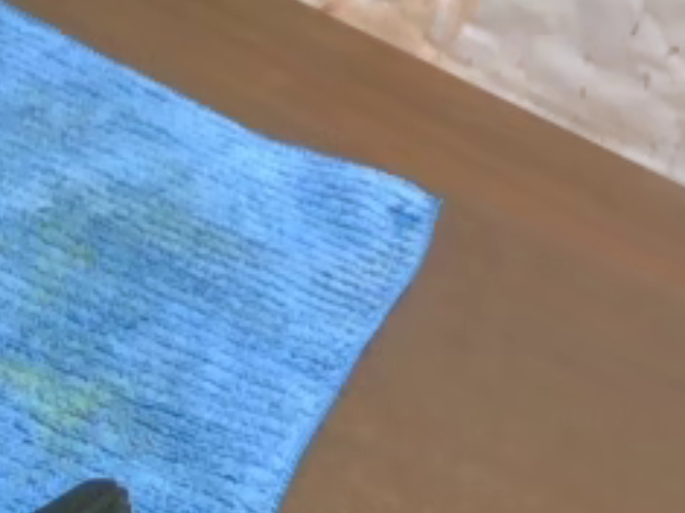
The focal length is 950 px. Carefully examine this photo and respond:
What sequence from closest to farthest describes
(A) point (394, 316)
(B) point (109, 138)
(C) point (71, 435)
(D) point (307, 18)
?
(C) point (71, 435)
(A) point (394, 316)
(B) point (109, 138)
(D) point (307, 18)

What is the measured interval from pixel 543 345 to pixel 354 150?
0.15 metres

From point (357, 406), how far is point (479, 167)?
8.50 inches

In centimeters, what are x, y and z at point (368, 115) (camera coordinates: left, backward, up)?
(-1.6, -53.2, 7.9)

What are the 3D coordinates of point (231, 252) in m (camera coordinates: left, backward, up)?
(0.043, -0.397, 0.002)

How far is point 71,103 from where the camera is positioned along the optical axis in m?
0.44

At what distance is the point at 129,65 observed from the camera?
1.597 ft

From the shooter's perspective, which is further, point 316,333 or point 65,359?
point 316,333

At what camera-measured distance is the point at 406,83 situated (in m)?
0.58

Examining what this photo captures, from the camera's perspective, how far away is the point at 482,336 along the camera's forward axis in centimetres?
40.7

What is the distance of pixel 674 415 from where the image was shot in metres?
0.41

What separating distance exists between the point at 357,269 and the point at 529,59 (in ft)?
0.85

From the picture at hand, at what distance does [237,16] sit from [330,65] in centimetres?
6.4

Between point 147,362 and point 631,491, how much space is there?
7.35 inches

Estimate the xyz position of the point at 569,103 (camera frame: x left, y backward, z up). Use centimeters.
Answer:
(-15.0, -60.6, 10.1)

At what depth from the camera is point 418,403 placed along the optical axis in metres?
0.36

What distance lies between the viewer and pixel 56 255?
0.37 metres

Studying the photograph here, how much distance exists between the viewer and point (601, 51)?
58.5 cm

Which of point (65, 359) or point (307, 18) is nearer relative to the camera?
point (65, 359)

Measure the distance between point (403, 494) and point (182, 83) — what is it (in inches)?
10.05

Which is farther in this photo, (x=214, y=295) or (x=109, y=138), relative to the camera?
(x=109, y=138)

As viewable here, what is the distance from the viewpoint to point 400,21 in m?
0.61

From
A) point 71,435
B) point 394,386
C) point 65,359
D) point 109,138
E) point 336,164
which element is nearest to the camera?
point 71,435
